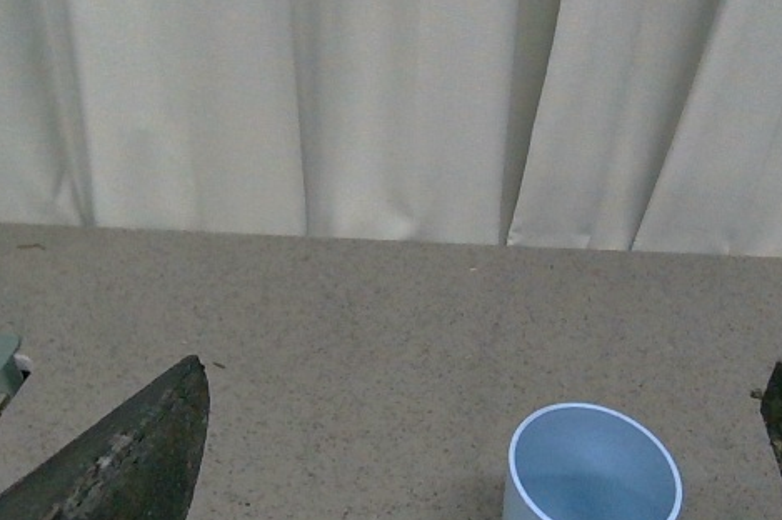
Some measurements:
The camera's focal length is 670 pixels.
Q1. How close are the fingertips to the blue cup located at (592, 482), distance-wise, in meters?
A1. 0.285

